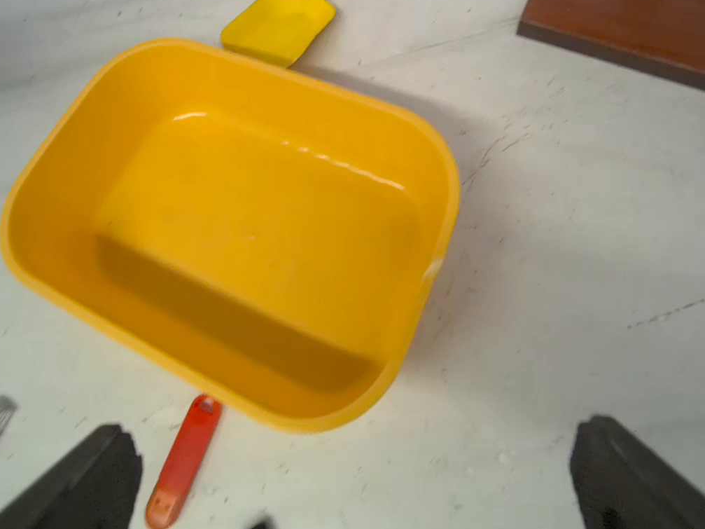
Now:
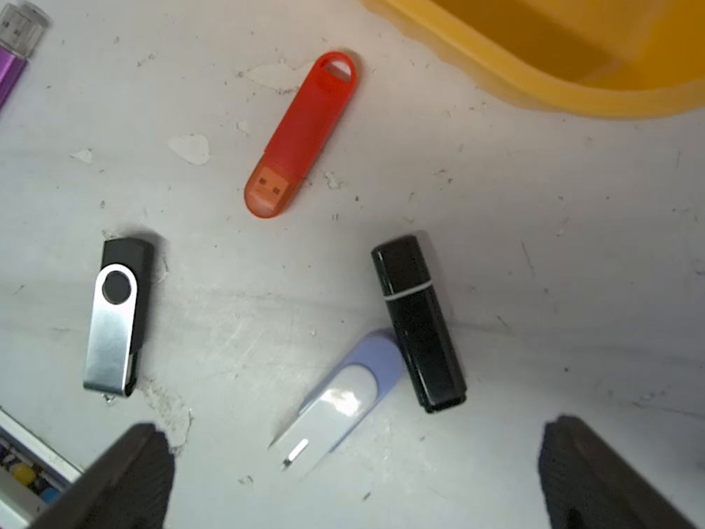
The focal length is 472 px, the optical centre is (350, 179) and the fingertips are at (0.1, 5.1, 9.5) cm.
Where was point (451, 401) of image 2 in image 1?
out of view
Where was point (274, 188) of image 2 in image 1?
[166, 505]
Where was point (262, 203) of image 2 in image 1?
[158, 519]
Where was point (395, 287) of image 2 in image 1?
out of view
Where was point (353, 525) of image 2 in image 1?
out of view
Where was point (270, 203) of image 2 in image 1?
[164, 517]
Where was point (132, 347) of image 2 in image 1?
out of view
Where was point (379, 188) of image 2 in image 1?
[240, 488]
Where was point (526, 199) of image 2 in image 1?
[337, 475]
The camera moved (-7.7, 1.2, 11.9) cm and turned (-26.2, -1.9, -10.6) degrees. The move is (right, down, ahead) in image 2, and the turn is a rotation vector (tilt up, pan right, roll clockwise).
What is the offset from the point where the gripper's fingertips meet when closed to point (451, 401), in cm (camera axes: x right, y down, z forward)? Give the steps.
In image 1: out of view, so can't triangulate
Depth: about 16.4 cm
Right of the camera: about 3.5 cm
Down from the camera: about 7.2 cm
Offset = (right, down, depth) - fingertips = (3.5, 7.2, 16.4) - (0.1, 5.1, 9.5) = (3.4, 2.1, 6.9) cm
Between the fingers? no
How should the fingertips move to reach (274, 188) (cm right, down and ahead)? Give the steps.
In image 1: (166, 505)
Lens distortion: small
With the camera's turn undone = (166, 505) rotated by (26.2, 1.9, 10.6) degrees = (182, 219)
Parallax in x = 182 - 274 = -92 px
Pixels from centre = 182 - 350 = -168 px
Depth = (focal length * move right - pixels from centre * move ahead) / parallax = (472 * (-7.7) - (-168) * 11.9) / (-92) = (-3634.4 - (-1999.2)) / (-92) = -1635.2 / (-92) = 17.8 cm
Right of the camera = (x - centre x) * depth / focal length = (274 - 350) * 17.8 / 472 = -2.9 cm
Down from the camera = (y - centre y) * depth / focal length = (188 - 179) * 17.8 / 472 = 0.3 cm
Offset = (right, down, depth) - fingertips = (-2.9, 0.3, 17.8) - (0.1, 5.1, 9.5) = (-3.0, -4.8, 8.3) cm
Between the fingers? no
